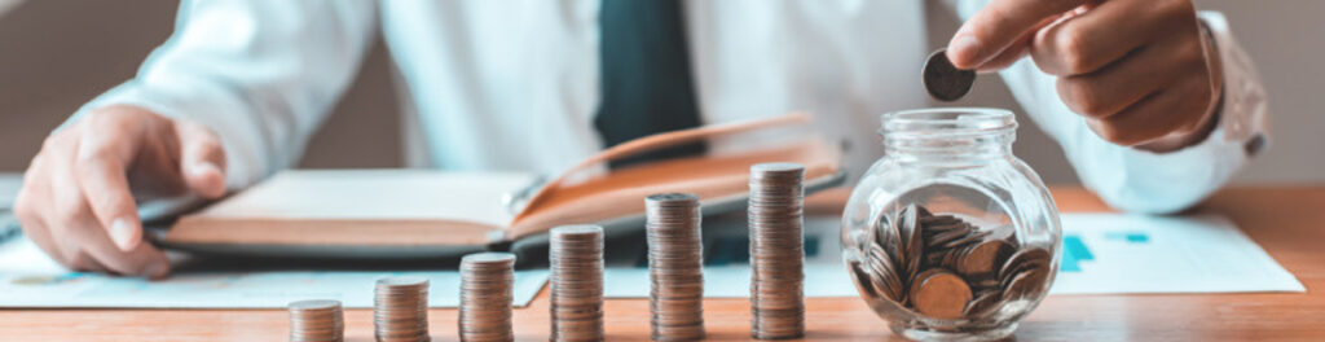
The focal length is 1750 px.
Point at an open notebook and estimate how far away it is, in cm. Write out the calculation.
Location: (481, 200)
Edges: (158, 241), (836, 157)
Size in pixels = √((836 − 158)² + (241 − 157)²) = 683 px
Real size ≈ 34.3 cm
Depth = focal length × real size / size in pixels = 1750 × 34.3 / 683 = 87.9 cm
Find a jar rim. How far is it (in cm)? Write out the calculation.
Location: (947, 122)
Edges: (883, 123), (1015, 119)
Size in pixels = √((1015 − 883)² + (123 − 119)²) = 132 px
Real size ≈ 5.2 cm
Depth = focal length × real size / size in pixels = 1750 × 5.2 / 132 = 68.9 cm
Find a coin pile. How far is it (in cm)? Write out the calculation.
Location: (949, 266)
Edges: (850, 263), (1047, 276)
Size in pixels = √((1047 − 850)² + (276 − 263)²) = 197 px
Real size ≈ 7.5 cm
Depth = focal length × real size / size in pixels = 1750 × 7.5 / 197 = 66.6 cm
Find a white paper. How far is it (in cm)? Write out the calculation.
Location: (1082, 262)
Edges: (610, 272), (1293, 277)
Size in pixels = √((1293 − 610)² + (277 − 272)²) = 683 px
Real size ≈ 32.9 cm
Depth = focal length × real size / size in pixels = 1750 × 32.9 / 683 = 84.3 cm
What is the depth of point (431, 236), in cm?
84.9
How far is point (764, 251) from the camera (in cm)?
69.5
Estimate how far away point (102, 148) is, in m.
0.90
